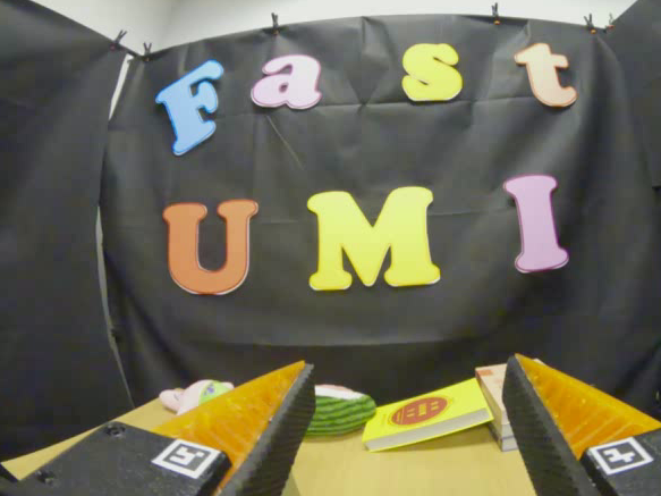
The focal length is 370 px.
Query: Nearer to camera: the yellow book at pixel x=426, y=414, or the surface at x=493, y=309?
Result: yellow book at pixel x=426, y=414
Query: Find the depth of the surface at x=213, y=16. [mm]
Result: 1298
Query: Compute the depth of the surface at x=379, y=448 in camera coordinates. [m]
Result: 0.627
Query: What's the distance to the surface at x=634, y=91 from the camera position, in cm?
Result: 71.0
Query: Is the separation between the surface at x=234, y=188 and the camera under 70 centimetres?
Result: No.
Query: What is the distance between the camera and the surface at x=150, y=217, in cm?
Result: 103.0
